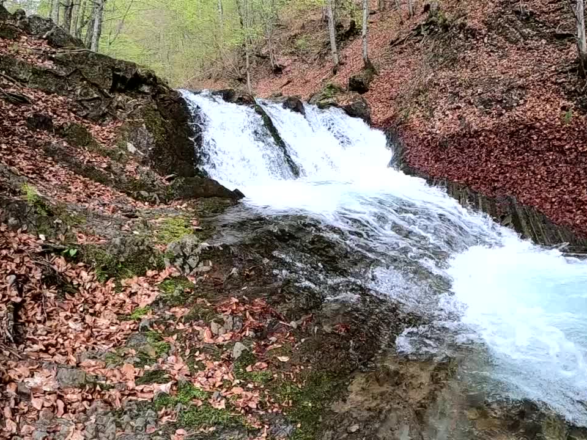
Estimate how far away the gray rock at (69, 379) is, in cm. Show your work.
Endpoints: (56, 377), (86, 377)
Real size ~ 28.8 cm
Size in pixels = 86 - 56 = 30 px
Focal length ~ 450 px
Depth = focal length * real size / size in pixels = 450 * 28.8 / 30 = 432.0 cm
